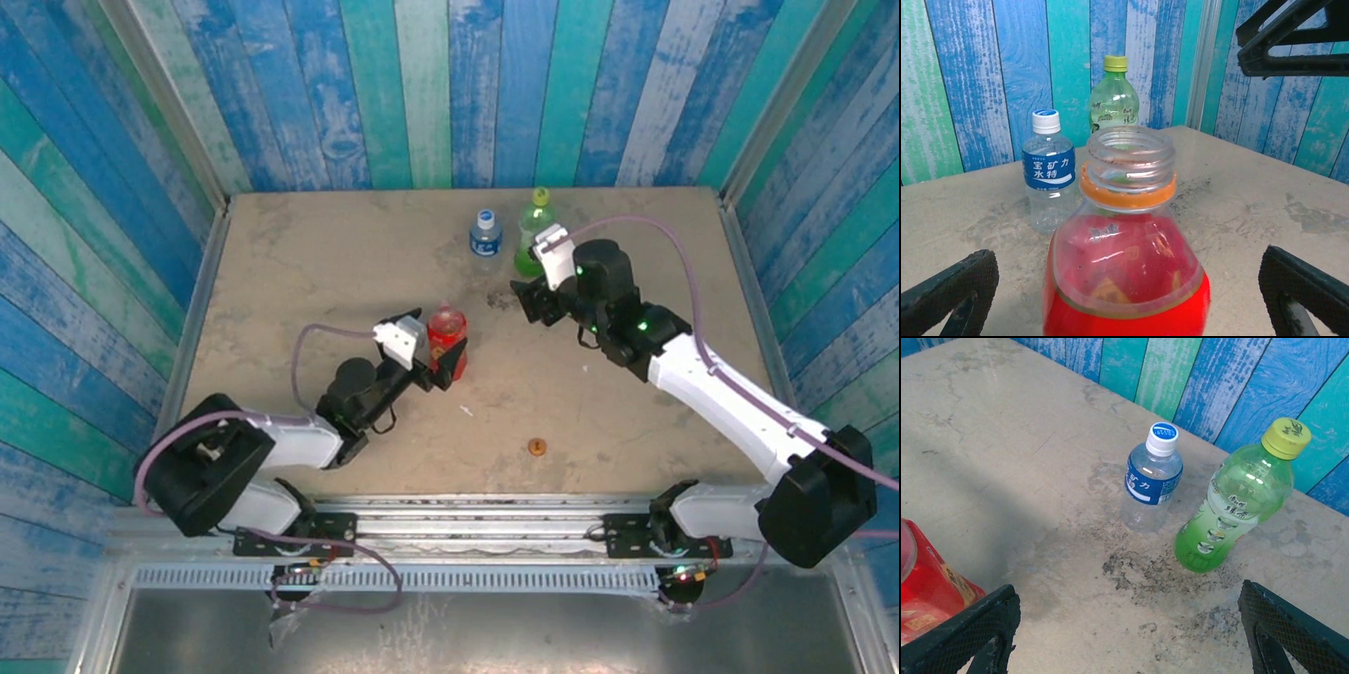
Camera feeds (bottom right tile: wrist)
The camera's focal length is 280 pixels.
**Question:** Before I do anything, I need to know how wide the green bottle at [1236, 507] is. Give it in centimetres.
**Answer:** 6

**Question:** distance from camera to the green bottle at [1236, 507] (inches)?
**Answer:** 10

